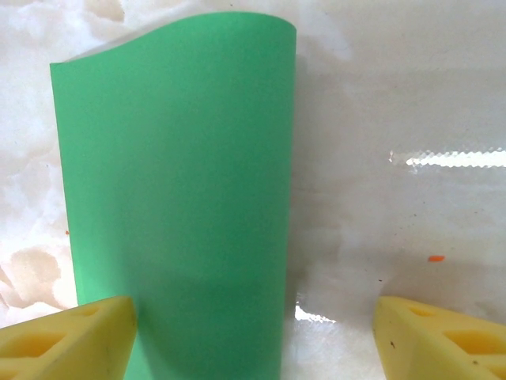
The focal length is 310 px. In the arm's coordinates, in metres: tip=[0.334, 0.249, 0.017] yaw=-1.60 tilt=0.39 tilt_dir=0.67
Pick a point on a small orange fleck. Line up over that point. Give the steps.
Small orange fleck: pixel (432, 259)
Spot straight below the gripper: (255, 310)
Offset right in the picture ≈ 0.050 m
Offset up in the picture ≈ 0.017 m
Picture right, in the arm's axes = (cos(yaw), sin(yaw)) = (cos(-1.60), sin(-1.60)) = (-0.029, -1.000)
Picture up, in the arm's axes = (-sin(yaw), cos(yaw)) = (1.000, -0.029)
Move = offset right × picture right + offset up × picture up = 0.050 × (-0.029, -1.000) + 0.017 × (1.000, -0.029) = (0.016, -0.050) m
Target = tip + move = (0.334, 0.249) + (0.016, -0.050) = (0.350, 0.199) m
Distance to move = √(0.016² + (-0.050)²) = 0.052 m
Lined up to begin with (within 0.02 m)? 0.052 ≥ 0.02, so no
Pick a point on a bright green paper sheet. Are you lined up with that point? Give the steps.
Bright green paper sheet: pixel (175, 118)
Spot straight below the gripper: (255, 310)
Offset right in the picture ≈ -0.018 m
Offset up in the picture ≈ 0.057 m
Picture right, in the arm's axes = (cos(yaw), sin(yaw)) = (cos(-1.60), sin(-1.60)) = (-0.029, -1.000)
Picture up, in the arm's axes = (-sin(yaw), cos(yaw)) = (1.000, -0.029)
Move = offset right × picture right + offset up × picture up = -0.018 × (-0.029, -1.000) + 0.057 × (1.000, -0.029) = (0.058, 0.016) m
Target = tip + move = (0.334, 0.249) + (0.058, 0.016) = (0.392, 0.265) m
Distance to move = √(0.058² + 0.016²) = 0.060 m
Lined up (within 0.02 m)? 0.060 ≥ 0.02, so no
